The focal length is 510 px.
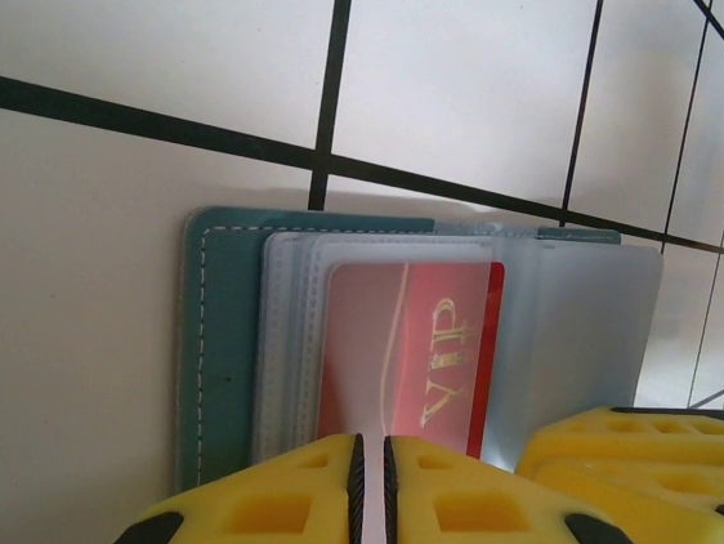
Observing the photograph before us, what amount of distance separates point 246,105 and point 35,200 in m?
0.036

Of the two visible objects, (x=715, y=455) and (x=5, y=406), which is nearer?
(x=5, y=406)

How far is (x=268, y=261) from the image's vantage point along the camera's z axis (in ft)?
0.282

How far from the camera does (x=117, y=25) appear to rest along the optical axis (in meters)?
0.072

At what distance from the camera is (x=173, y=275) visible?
3.28 inches

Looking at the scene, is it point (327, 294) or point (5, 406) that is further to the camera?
point (327, 294)

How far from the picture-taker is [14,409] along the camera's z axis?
0.234 ft

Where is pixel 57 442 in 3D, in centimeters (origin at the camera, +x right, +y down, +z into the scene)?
(-4.5, 2.5, 7.6)

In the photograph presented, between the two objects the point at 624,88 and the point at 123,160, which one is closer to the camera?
the point at 123,160

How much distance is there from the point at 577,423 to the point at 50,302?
5.05 inches

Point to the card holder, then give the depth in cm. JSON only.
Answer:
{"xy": [222, 347], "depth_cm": 8.7}

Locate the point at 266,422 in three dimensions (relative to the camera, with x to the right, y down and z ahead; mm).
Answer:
(-17, 26, 89)

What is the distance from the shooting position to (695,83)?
225mm

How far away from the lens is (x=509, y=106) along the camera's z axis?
0.446ft

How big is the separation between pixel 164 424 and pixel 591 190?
0.155m

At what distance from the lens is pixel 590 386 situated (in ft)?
0.491

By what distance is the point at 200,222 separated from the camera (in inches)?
3.24

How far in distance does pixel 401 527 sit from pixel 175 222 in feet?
0.184
